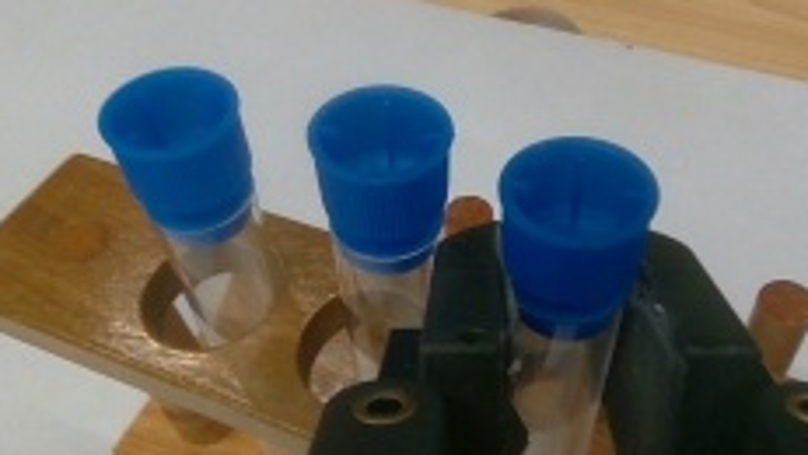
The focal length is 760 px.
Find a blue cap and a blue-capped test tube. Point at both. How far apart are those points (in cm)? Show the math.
Blue cap: pixel (578, 190), depth ≈ 7.5 cm
Blue-capped test tube: pixel (169, 127), depth ≈ 9.3 cm
Gap in the image plane ≈ 4.8 cm
Depth gap = 9.3 − 7.5 = 1.8 cm
Distance = √(gap in the image plane² + depth gap²) = √(4.8² + 1.8²) = 5.1 cm
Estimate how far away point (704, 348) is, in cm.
7.2
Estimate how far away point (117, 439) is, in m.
0.201
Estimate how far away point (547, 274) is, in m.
0.074
